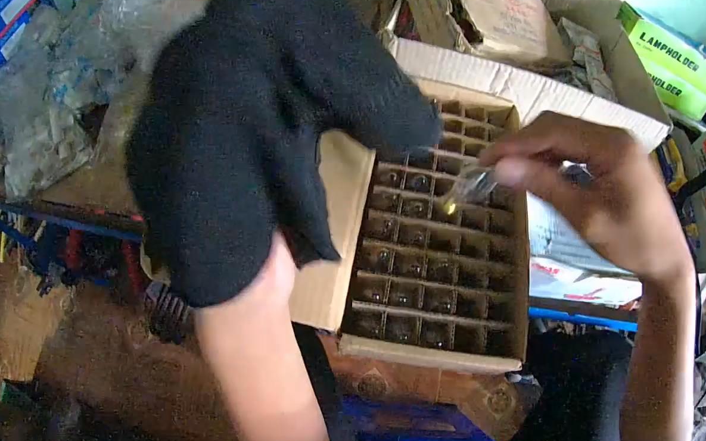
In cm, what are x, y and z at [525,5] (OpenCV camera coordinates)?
(21.3, -29.8, 39.1)

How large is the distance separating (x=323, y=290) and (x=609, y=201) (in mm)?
188

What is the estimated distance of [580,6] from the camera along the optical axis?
433 millimetres

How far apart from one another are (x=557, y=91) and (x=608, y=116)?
6.7 cm

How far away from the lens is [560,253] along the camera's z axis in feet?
0.95

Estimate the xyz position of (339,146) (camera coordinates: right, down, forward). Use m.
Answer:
(-0.011, -0.060, 0.291)

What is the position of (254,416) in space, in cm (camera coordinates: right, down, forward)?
(-6.2, 11.3, 18.9)

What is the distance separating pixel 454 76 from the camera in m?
0.34

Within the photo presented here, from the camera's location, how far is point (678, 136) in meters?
0.41

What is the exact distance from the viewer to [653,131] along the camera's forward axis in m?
0.31

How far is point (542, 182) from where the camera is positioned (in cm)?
18.8

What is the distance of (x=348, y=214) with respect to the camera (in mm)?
275

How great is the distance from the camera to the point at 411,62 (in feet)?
1.14

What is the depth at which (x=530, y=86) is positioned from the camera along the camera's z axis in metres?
0.32
